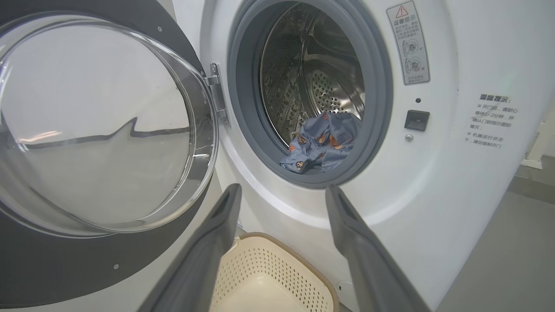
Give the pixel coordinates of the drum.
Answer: (312, 78)
